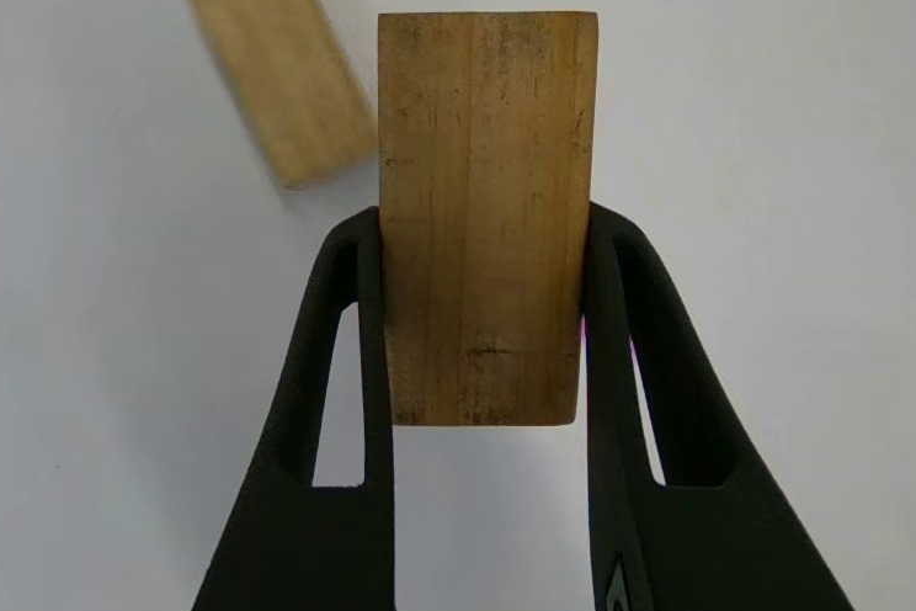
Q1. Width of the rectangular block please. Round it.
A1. 3cm.

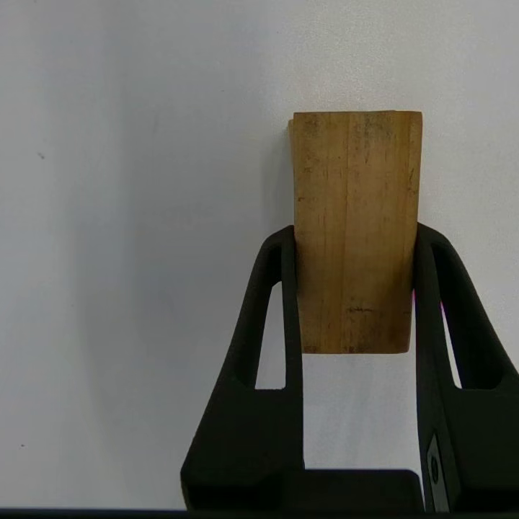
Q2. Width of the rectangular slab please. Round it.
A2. 3cm.

